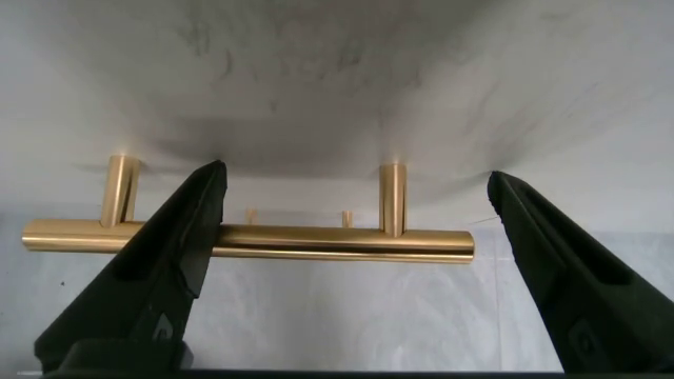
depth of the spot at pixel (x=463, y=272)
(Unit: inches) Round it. 20 in
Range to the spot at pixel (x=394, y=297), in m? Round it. 0.50 m
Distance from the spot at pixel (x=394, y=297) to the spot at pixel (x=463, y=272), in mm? 111 mm
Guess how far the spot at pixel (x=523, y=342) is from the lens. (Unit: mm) 501 mm
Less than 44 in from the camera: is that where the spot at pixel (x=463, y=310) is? yes
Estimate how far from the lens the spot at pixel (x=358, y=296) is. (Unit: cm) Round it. 50 cm
